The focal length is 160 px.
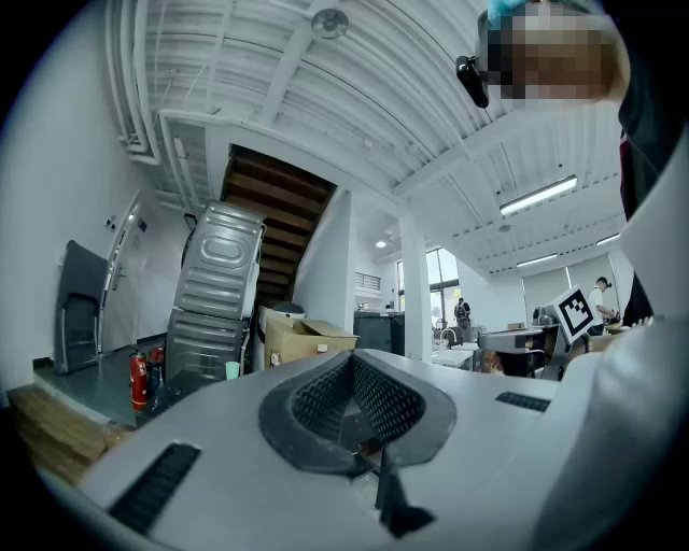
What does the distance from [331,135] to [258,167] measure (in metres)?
0.833

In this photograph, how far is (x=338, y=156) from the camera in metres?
1.457

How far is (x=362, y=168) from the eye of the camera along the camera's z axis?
163.7cm

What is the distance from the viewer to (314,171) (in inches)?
60.07

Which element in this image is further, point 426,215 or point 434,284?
point 434,284

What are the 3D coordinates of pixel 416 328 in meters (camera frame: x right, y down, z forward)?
(0.788, 0.631, 1.699)

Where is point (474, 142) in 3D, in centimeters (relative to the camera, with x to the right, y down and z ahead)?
(125.0, -127.9, 107.5)

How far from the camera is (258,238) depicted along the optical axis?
116.4 centimetres

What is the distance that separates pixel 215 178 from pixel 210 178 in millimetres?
75

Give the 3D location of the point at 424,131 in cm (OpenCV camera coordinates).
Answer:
(78.3, -141.7, 122.2)

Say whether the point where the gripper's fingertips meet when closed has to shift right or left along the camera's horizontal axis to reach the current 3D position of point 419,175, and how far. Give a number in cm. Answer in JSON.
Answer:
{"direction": "right", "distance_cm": 85.7}

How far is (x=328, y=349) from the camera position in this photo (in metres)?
1.001

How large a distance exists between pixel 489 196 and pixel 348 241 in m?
2.296

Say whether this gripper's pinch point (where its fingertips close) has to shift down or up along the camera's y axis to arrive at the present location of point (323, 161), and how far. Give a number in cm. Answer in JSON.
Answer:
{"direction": "up", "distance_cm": 115.5}

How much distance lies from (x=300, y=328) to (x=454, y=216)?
2957 mm

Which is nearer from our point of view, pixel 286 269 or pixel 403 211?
pixel 403 211

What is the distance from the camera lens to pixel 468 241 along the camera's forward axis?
287.8 centimetres

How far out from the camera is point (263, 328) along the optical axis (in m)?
1.600

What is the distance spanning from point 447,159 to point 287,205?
6.278 feet

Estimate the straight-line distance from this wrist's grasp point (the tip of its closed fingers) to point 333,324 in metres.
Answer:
1.482

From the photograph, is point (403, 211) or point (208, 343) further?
point (403, 211)

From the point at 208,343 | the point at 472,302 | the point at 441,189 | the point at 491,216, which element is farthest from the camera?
the point at 472,302

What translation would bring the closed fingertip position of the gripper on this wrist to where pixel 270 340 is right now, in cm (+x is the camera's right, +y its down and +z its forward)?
(-51.9, 40.5, 88.5)

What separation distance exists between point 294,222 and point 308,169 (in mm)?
741

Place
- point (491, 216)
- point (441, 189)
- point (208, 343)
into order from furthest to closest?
point (491, 216) > point (441, 189) > point (208, 343)

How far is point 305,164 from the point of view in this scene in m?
1.432

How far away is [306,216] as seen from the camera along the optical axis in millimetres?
2118
